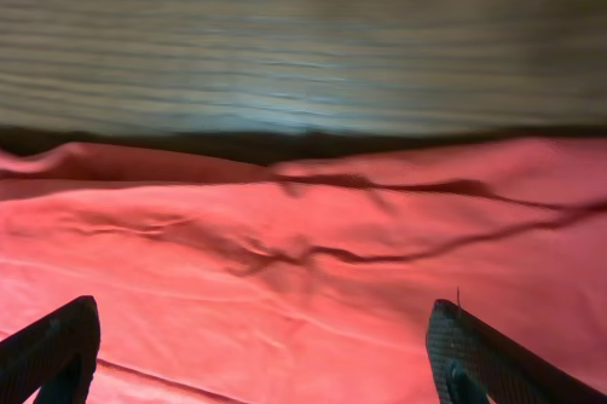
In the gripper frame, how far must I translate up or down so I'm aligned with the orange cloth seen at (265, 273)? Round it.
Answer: 4 cm down
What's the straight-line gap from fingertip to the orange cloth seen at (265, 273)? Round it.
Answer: 9 cm
